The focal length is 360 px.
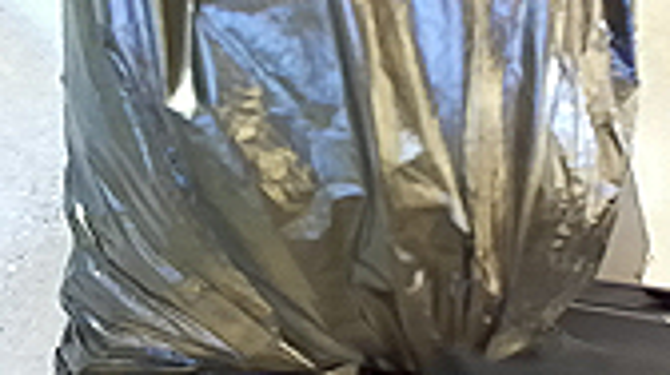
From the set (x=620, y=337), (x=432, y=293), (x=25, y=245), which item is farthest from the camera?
(x=25, y=245)

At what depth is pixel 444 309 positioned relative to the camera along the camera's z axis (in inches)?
5.04

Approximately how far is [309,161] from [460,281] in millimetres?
68

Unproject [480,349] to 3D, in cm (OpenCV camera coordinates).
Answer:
(5.6, 6.2, 13.9)

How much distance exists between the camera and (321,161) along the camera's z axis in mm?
131

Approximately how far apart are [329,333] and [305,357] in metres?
0.017

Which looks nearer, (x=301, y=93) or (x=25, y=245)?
(x=301, y=93)

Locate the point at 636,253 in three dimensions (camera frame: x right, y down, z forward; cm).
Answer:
(47.4, 10.4, 56.9)

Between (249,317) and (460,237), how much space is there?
88mm

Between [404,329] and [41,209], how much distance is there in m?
0.642

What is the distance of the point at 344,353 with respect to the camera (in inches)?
5.60

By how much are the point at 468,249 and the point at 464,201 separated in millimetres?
16

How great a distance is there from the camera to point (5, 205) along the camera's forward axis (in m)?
0.550

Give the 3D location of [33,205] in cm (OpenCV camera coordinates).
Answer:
(-46.3, 2.7, 55.6)

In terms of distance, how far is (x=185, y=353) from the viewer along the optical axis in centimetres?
16.1

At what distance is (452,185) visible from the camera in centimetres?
12.1

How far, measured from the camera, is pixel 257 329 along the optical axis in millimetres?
146

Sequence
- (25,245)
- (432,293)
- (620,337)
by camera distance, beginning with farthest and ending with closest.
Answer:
(25,245) → (620,337) → (432,293)

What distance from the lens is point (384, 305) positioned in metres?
0.136

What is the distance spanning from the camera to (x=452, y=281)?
0.408 feet

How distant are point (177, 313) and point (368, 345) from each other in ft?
0.271

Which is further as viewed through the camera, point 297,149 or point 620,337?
point 620,337
